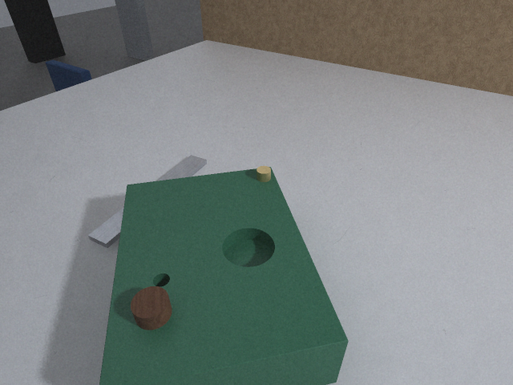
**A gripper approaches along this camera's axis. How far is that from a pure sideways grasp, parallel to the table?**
38 deg

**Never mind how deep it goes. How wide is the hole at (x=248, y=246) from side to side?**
43 millimeters

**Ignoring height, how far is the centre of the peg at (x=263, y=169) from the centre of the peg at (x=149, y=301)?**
173 millimeters

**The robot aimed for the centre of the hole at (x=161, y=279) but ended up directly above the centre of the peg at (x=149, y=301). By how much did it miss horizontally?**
28 millimeters

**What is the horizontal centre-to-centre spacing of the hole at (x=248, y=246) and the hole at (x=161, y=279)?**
71 millimeters

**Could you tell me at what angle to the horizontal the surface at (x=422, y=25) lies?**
90 deg

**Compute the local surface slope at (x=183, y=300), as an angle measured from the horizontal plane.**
0 deg

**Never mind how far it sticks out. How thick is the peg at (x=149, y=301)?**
24 millimeters

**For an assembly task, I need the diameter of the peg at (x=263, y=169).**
14 millimeters

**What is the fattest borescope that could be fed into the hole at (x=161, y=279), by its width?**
12 millimeters

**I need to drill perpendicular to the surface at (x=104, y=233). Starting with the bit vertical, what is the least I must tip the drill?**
0 deg

